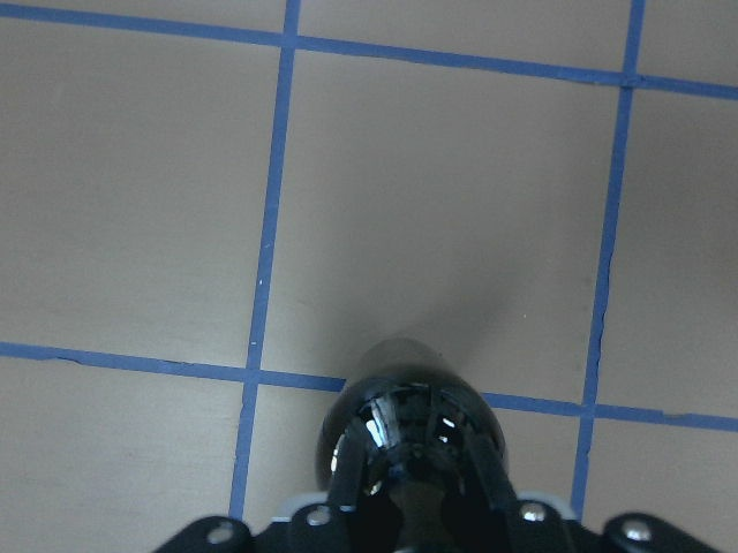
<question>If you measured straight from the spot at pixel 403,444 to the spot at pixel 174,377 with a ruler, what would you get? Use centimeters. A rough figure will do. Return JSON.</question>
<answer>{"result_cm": 26}</answer>
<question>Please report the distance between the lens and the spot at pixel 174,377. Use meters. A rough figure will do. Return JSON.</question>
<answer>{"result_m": 0.38}</answer>
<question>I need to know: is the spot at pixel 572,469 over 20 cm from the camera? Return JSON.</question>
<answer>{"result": true}</answer>
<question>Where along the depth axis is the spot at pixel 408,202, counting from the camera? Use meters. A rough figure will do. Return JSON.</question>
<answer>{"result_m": 0.38}</answer>
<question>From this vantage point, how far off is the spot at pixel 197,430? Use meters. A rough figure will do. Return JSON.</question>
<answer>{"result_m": 0.38}</answer>
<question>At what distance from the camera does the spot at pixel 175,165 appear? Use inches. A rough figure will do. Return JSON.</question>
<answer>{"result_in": 15}</answer>
